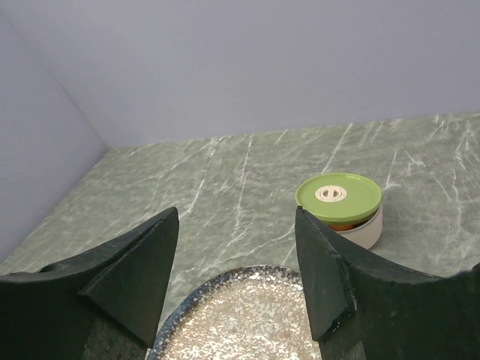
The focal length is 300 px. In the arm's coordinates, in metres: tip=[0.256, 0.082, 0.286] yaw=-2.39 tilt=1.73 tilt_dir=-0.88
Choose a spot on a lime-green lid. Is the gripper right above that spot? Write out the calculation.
Lime-green lid: at (339, 198)
Spot straight below the gripper: below the picture
Error right in the picture ≈ 0.064 m
Error up in the picture ≈ 0.189 m
Picture right, in the arm's axes = (cos(yaw), sin(yaw)) = (cos(-2.39), sin(-2.39)) = (-0.731, -0.683)
Picture up, in the arm's axes = (-sin(yaw), cos(yaw)) = (0.683, -0.731)
Move = error right × picture right + error up × picture up = 0.064 × (-0.731, -0.683) + 0.189 × (0.683, -0.731) = (0.082, -0.182) m
Goal = tip + move = (0.256, 0.082) + (0.082, -0.182) = (0.338, -0.100) m
Distance to move = √(0.082² + (-0.182)²) = 0.200 m
Lined up (within 0.02 m)? 0.200 ≥ 0.02, so no
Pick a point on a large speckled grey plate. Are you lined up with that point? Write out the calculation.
Large speckled grey plate: at (264, 273)
Spot straight below the gripper: below the picture
Error right in the picture ≈ -0.066 m
Error up in the picture ≈ 0.136 m
Picture right, in the arm's axes = (cos(yaw), sin(yaw)) = (cos(-2.39), sin(-2.39)) = (-0.731, -0.683)
Picture up, in the arm's axes = (-sin(yaw), cos(yaw)) = (0.683, -0.731)
Move = error right × picture right + error up × picture up = -0.066 × (-0.731, -0.683) + 0.136 × (0.683, -0.731) = (0.141, -0.054) m
Goal = tip + move = (0.256, 0.082) + (0.141, -0.054) = (0.397, 0.028) m
Distance to move = √(0.141² + (-0.054)²) = 0.151 m
Lined up (within 0.02 m)? 0.151 ≥ 0.02, so no
